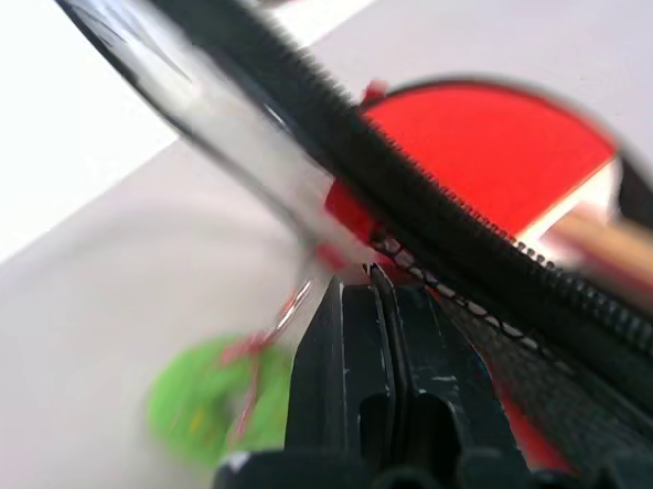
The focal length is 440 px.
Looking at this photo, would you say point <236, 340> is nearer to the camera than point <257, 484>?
Nope
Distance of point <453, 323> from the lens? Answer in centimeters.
7.3 cm
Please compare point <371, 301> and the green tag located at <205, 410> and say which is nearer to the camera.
Point <371, 301>
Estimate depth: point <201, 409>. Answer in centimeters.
20.5 cm
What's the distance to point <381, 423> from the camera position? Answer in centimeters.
6.2 cm
